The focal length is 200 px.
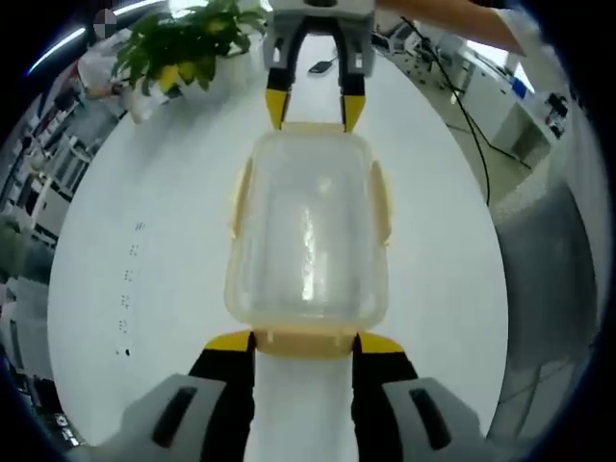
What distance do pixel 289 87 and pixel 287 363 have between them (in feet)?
0.888

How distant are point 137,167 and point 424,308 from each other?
0.599 metres

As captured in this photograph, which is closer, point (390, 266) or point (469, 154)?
point (390, 266)

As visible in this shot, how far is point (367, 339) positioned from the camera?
93 mm

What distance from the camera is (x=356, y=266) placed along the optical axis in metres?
0.183

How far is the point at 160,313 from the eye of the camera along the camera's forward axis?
20.9 centimetres

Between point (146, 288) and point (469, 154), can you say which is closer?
point (146, 288)

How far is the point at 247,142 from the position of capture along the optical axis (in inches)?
12.30

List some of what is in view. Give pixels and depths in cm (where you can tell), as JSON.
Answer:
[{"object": "potted plant", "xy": [182, 44]}, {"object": "container", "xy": [308, 237], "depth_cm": 19.1}, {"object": "white table", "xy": [144, 251], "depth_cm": 24.6}]

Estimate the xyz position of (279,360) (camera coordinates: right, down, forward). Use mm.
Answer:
(-27, 129, 187)

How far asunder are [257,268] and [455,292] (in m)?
0.238

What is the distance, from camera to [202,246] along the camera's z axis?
0.795 ft

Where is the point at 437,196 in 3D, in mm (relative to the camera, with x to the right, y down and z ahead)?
(197, -62, 251)

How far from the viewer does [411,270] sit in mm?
215

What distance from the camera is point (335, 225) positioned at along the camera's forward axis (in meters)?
0.195

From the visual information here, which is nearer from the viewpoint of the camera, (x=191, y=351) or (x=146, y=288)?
(x=191, y=351)

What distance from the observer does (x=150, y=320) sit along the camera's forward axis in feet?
0.674

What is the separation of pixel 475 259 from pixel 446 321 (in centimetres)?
10.4
